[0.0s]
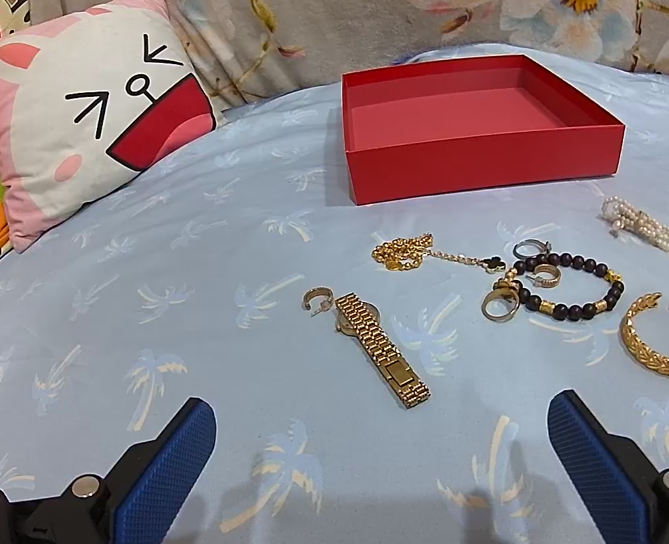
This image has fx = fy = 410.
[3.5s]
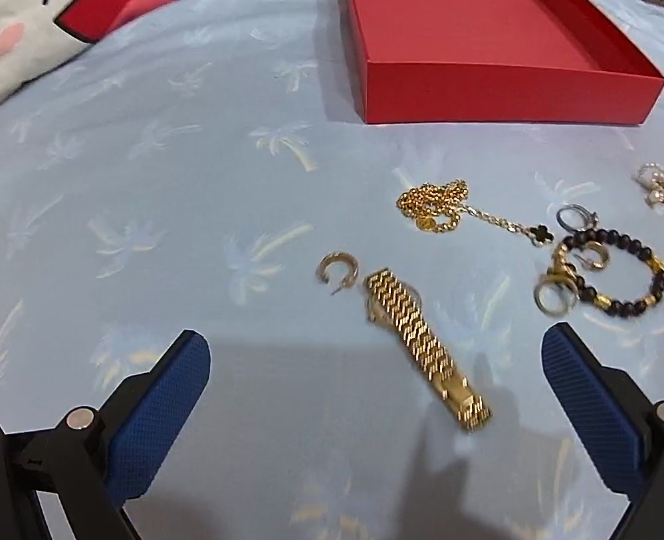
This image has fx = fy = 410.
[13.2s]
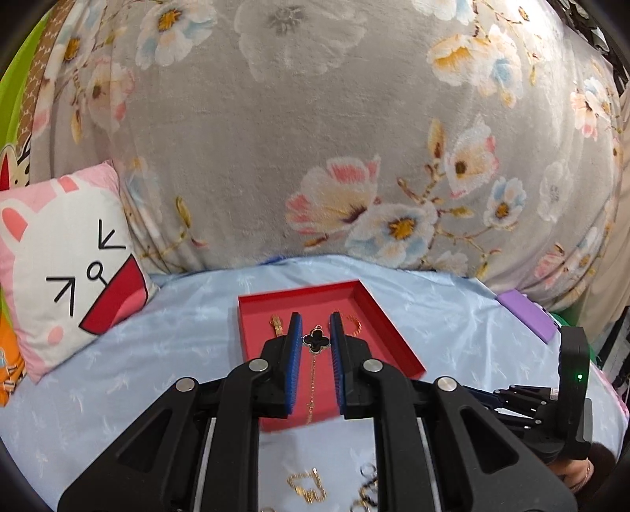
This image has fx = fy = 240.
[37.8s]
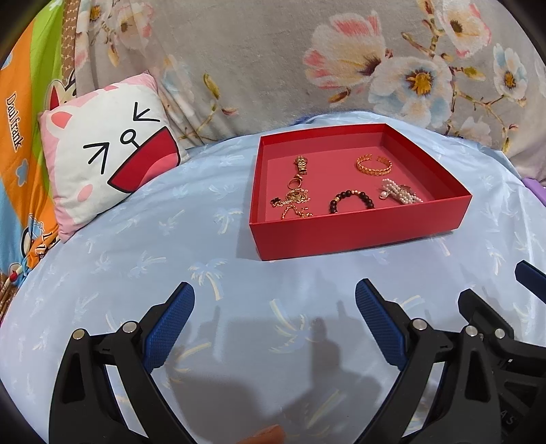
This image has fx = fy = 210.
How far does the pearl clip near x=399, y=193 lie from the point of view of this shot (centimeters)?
Approx. 22.7 cm.
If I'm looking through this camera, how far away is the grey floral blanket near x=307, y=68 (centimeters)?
Approx. 34.9 cm.
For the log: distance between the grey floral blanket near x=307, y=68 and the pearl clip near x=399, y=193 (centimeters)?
Approx. 32.0 cm.
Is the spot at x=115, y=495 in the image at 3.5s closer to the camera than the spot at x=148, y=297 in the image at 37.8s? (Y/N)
Y.
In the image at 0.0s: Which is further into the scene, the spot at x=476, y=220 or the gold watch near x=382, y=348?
The spot at x=476, y=220.
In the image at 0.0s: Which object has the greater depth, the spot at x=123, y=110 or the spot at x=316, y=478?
The spot at x=123, y=110.
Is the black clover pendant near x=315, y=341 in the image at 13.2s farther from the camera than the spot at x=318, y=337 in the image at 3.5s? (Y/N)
N.
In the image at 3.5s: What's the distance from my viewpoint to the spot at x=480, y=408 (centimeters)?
Approx. 14.3 cm.
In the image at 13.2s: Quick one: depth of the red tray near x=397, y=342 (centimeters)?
Approx. 36.8 cm.
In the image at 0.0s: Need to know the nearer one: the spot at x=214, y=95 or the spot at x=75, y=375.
The spot at x=75, y=375.
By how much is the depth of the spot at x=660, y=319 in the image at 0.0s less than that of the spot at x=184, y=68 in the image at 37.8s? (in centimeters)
20.4 cm.
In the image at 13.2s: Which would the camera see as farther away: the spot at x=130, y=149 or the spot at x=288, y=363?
The spot at x=130, y=149.
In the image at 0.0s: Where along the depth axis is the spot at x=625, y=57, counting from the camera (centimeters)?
Approx. 45.9 cm.
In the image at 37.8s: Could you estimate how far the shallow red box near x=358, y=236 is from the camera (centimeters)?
Approx. 18.1 cm.
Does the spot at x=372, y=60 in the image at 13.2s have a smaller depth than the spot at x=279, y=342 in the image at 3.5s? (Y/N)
N.
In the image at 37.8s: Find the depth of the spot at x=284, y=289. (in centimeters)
Approx. 17.3 cm.
